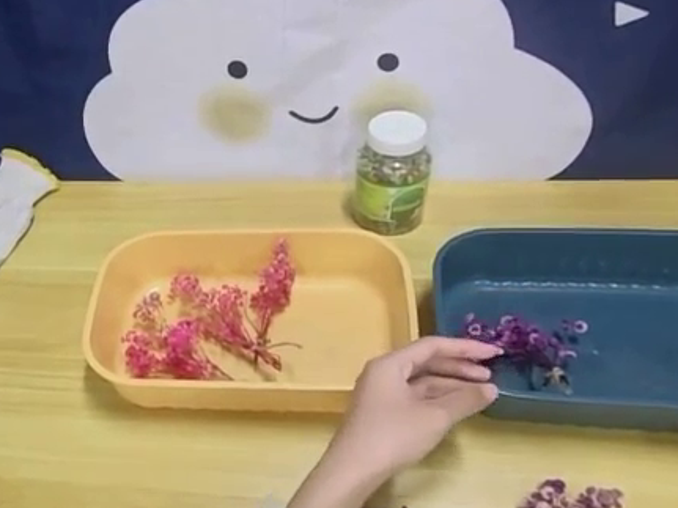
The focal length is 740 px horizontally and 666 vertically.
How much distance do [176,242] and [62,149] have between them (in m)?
0.196

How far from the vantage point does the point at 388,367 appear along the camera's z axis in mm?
457

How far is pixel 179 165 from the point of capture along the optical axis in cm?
74.1

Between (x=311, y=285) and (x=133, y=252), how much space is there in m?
0.161

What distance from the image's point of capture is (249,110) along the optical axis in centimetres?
69.7

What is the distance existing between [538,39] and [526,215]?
16.2cm

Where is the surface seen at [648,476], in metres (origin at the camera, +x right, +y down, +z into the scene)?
(0.198, 0.163, 0.541)

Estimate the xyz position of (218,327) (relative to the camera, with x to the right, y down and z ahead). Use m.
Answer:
(-0.097, 0.067, 0.597)

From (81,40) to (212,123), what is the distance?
0.149m

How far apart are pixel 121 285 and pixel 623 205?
1.452 feet

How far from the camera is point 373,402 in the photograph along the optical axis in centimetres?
43.9

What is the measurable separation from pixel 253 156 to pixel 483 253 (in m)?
0.244

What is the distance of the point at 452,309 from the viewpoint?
24.98 inches

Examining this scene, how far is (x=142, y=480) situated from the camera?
525mm

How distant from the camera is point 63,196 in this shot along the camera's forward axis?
719mm

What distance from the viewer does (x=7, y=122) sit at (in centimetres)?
68.2

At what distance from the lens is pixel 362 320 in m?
0.613

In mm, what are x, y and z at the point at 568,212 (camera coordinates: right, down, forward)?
(191, -40, 691)
